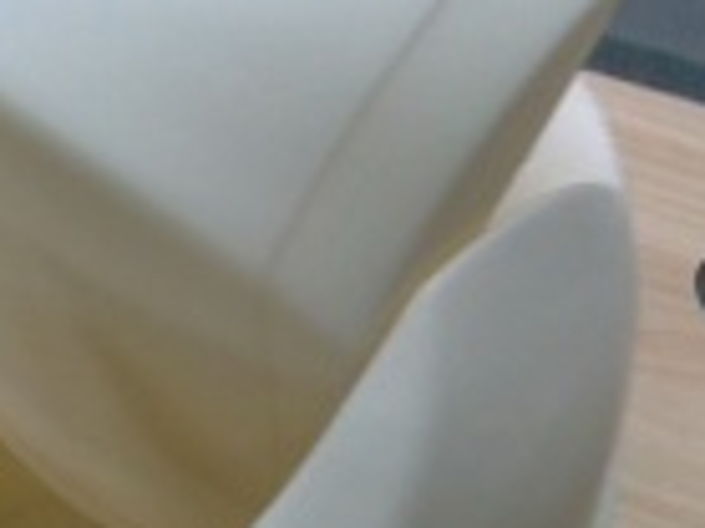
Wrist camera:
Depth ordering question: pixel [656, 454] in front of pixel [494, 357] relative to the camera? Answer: no
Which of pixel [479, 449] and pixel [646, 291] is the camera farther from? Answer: pixel [646, 291]
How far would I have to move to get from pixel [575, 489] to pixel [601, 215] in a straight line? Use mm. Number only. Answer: 27
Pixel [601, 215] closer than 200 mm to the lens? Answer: yes
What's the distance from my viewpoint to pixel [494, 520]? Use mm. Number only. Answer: 97
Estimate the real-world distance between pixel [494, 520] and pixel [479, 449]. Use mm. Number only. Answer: 8
